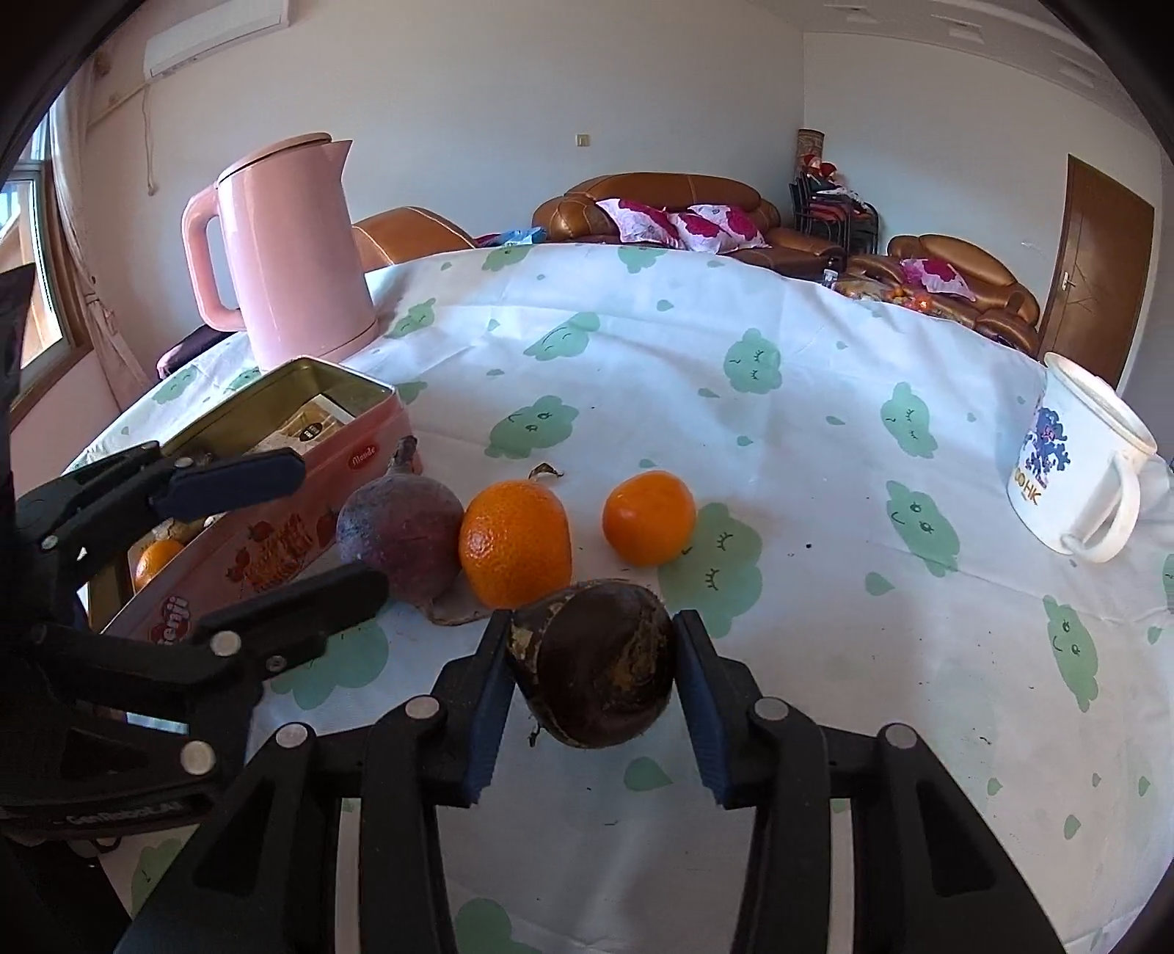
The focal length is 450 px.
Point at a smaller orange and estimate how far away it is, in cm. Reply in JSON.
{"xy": [648, 518], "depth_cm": 16.1}
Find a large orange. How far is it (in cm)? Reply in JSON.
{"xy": [514, 544], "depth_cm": 13.9}
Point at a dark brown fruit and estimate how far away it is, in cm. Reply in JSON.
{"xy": [596, 665], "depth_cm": 9.4}
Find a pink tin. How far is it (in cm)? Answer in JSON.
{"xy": [279, 536], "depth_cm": 16.3}
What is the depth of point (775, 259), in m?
2.32
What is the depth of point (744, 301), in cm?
30.7
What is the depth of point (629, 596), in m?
0.10
